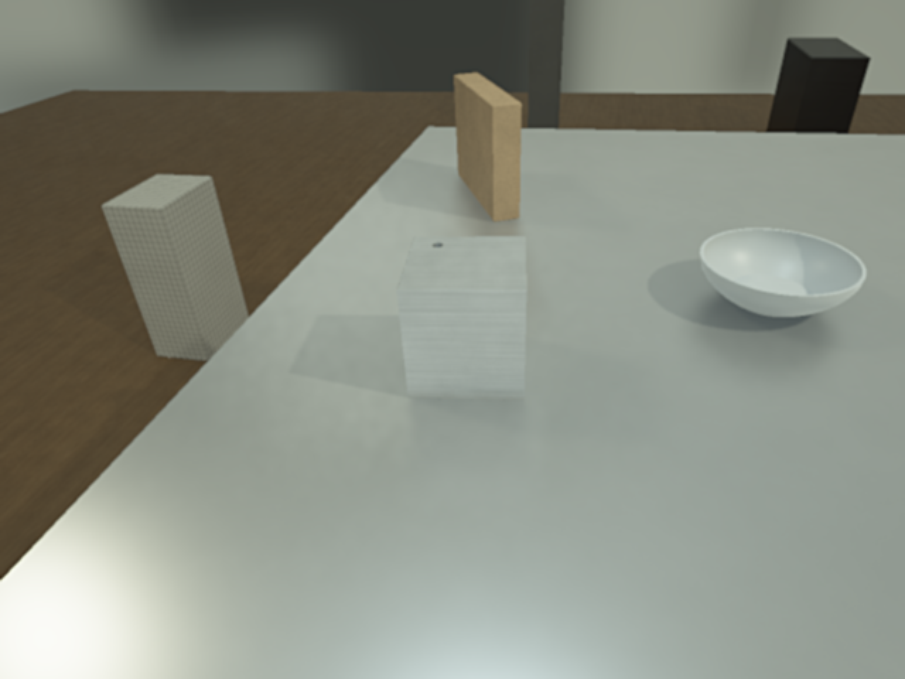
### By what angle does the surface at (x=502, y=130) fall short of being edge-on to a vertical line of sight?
Approx. 0 deg.

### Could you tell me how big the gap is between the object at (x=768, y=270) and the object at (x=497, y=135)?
Approx. 7.4 in.

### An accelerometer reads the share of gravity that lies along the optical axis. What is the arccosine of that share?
Approx. 56 deg.

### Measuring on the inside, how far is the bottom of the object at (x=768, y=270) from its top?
Approx. 1.1 in.

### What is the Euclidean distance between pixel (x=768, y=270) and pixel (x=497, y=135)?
Approx. 10.1 in.

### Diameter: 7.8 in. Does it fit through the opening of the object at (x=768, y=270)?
No.

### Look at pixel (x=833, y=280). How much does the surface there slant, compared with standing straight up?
Approx. 44 deg.

